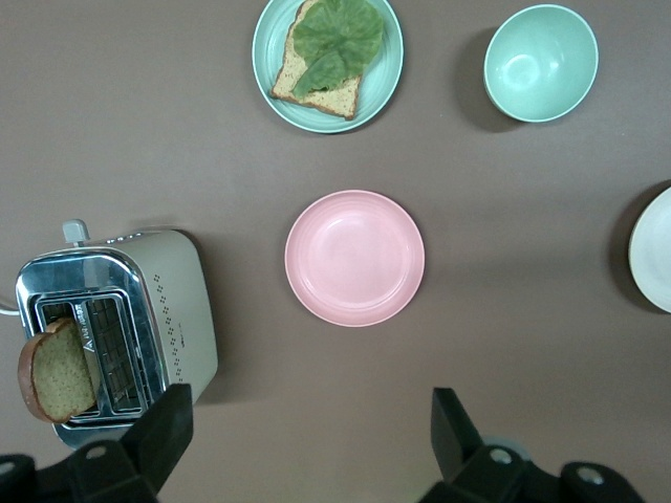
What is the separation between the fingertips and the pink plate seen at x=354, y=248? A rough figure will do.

0.44 metres away.

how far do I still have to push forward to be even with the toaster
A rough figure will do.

0.28 metres.

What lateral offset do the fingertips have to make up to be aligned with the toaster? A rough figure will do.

That's 0.21 metres to the left.

